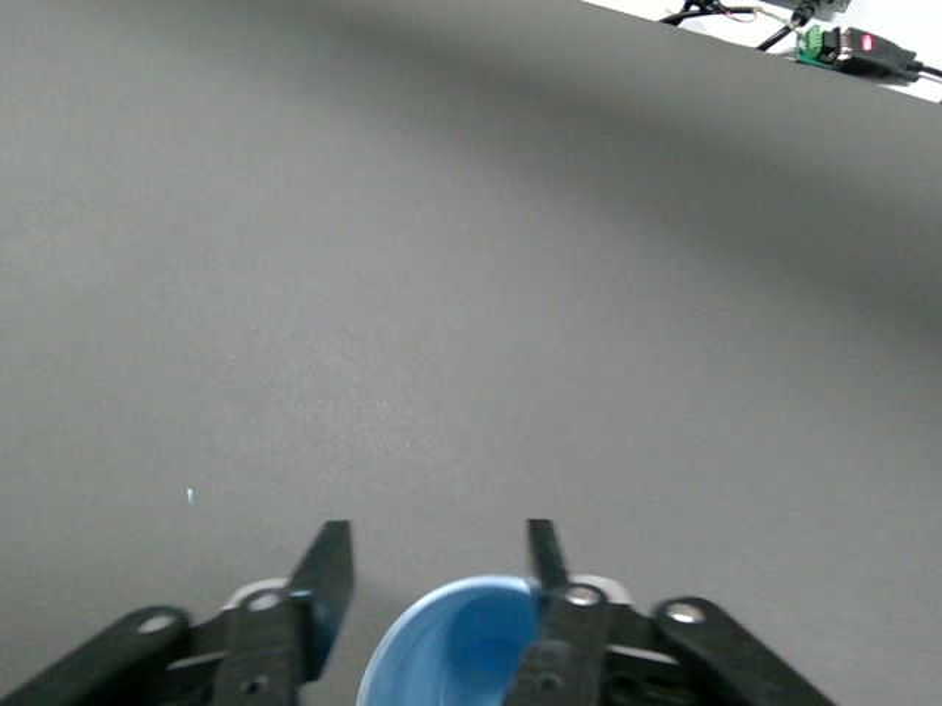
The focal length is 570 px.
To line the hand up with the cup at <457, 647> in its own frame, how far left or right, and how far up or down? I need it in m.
0.004 m right; 0.040 m down.
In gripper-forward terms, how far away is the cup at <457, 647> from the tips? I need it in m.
0.029 m forward.
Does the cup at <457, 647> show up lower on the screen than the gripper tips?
Yes.
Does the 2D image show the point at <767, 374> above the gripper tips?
Yes.
